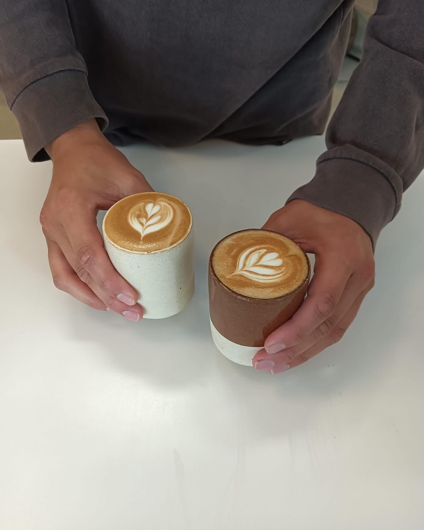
**Question:** What distance separates pixel (386, 352) from the camera?
**Answer:** 56 centimetres

**Question:** Note to self: check how much farther pixel (246, 89) is from the camera than the brown and white ceramic tumbler at (253, 290).
**Answer:** 22 centimetres

**Question:** How far back from the lens is pixel (74, 390)?
**Answer:** 53 centimetres

**Question:** What distance is there between pixel (246, 89) and the brown and white ceramic tumbler at (253, 290)?
**Answer:** 31 centimetres

**Question:** Pixel (74, 390) and pixel (412, 289): distance?
**Answer:** 34 centimetres

**Question:** please estimate depth for pixel (412, 289)
**Answer:** 61 centimetres

